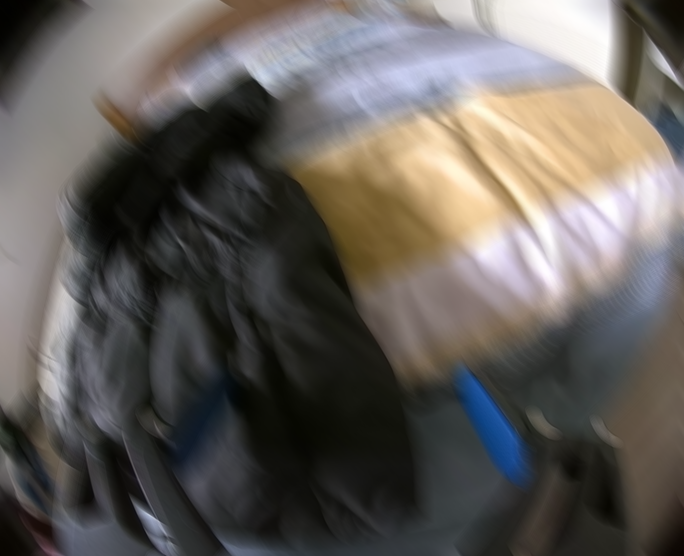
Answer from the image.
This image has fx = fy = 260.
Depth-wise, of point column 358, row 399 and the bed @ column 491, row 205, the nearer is point column 358, row 399.
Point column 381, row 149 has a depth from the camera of 22 centimeters.
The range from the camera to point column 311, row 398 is 10 centimeters.
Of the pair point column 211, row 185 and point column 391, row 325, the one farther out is point column 211, row 185.
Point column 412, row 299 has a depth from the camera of 16 centimeters.
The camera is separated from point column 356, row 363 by 11 centimeters.
